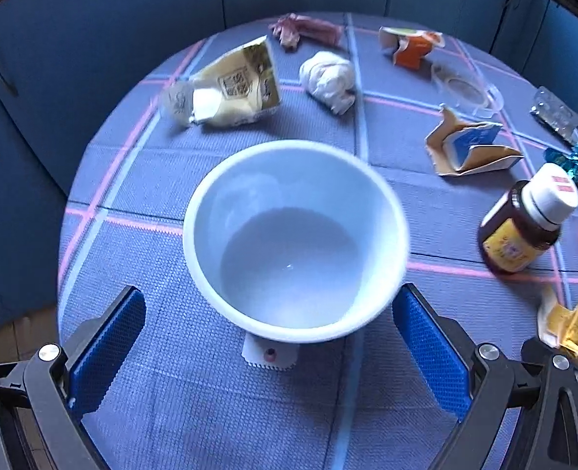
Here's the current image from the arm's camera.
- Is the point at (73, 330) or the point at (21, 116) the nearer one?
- The point at (73, 330) is closest.
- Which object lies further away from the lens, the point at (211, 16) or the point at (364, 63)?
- The point at (211, 16) is the farther one.
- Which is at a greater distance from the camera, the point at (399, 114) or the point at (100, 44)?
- The point at (100, 44).
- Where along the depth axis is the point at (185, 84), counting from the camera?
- About 0.208m from the camera.
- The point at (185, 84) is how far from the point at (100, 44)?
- Approximately 0.242m.
